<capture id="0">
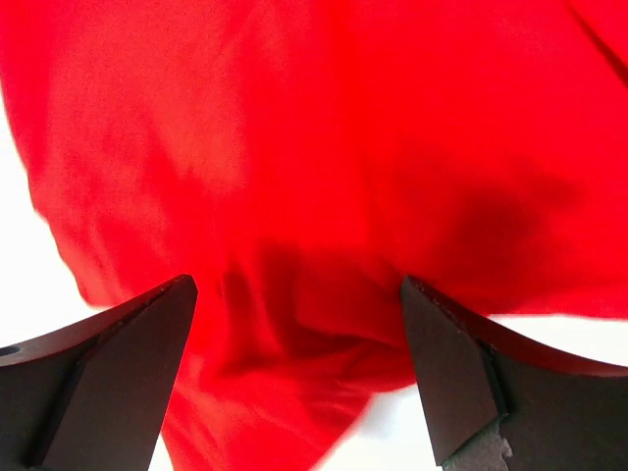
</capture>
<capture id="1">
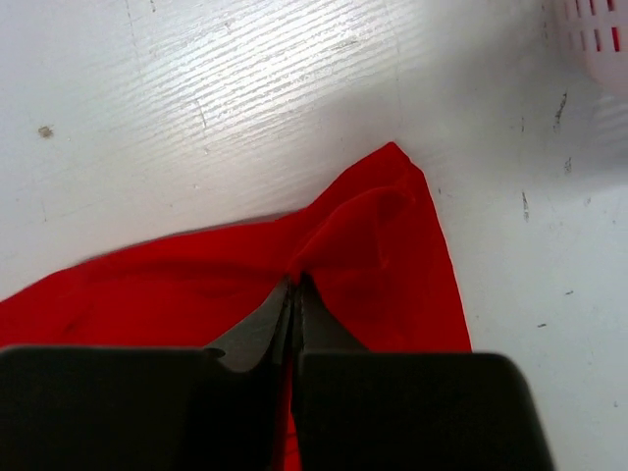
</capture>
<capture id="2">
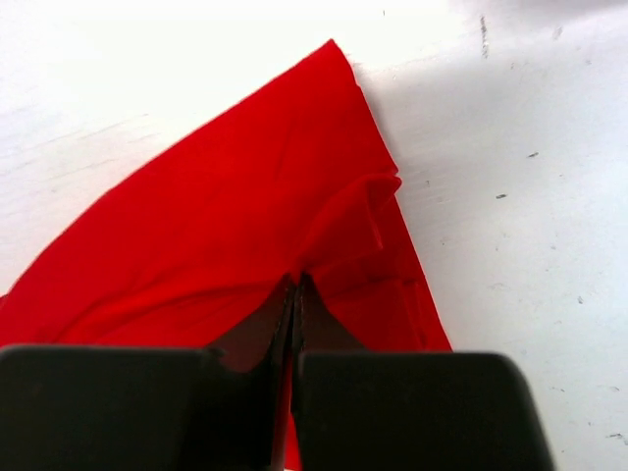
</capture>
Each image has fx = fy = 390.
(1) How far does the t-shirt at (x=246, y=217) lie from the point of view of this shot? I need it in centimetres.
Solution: approx. 19.6 cm
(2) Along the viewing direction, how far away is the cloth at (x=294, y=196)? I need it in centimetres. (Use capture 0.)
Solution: approx. 14.6 cm
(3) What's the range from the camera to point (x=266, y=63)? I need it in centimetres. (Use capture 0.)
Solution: approx. 13.6 cm
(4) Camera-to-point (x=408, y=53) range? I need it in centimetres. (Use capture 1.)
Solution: approx. 16.0 cm
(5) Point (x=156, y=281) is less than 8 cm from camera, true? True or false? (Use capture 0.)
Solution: false
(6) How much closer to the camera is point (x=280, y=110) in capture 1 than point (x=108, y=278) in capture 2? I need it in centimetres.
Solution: 4.1 cm
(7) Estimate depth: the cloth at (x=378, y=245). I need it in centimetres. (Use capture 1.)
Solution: approx. 17.3 cm
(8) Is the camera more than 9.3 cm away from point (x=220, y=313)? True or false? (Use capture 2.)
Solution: true
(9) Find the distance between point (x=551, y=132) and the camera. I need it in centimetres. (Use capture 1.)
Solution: approx. 16.9 cm
